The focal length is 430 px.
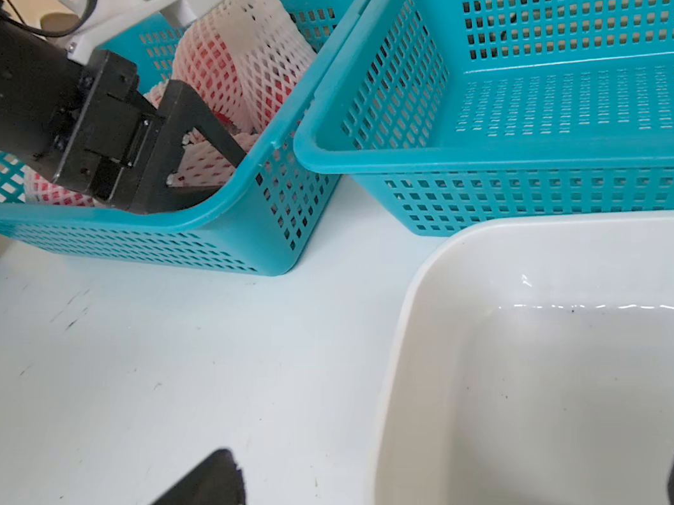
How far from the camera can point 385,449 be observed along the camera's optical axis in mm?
183

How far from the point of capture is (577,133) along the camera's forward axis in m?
0.30

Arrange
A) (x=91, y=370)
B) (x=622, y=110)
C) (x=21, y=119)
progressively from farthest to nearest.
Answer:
1. (x=91, y=370)
2. (x=622, y=110)
3. (x=21, y=119)

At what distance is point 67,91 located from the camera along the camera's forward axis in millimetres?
264

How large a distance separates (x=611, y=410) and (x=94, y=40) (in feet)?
1.15

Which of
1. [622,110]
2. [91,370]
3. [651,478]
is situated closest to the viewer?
[651,478]

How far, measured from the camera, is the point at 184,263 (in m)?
0.39

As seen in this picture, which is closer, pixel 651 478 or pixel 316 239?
pixel 651 478

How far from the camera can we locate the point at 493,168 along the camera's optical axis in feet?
0.63

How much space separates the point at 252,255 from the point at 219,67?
0.491ft

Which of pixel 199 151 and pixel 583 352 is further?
pixel 199 151

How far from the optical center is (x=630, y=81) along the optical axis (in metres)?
0.31

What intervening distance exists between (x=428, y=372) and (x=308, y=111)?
0.16 metres

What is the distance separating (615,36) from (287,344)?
1.177 feet

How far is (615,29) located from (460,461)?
34.7cm

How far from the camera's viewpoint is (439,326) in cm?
23.0

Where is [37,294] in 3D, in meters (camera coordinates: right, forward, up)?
(-0.258, 0.472, -0.033)

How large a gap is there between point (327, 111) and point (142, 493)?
23.8cm

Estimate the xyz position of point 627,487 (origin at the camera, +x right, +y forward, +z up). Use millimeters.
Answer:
(132, 175, -102)

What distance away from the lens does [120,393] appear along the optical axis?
35.2cm

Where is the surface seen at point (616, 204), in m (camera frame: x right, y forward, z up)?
(0.146, 0.196, 0.023)

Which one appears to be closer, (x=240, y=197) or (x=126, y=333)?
(x=240, y=197)

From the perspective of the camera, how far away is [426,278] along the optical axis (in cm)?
21.6
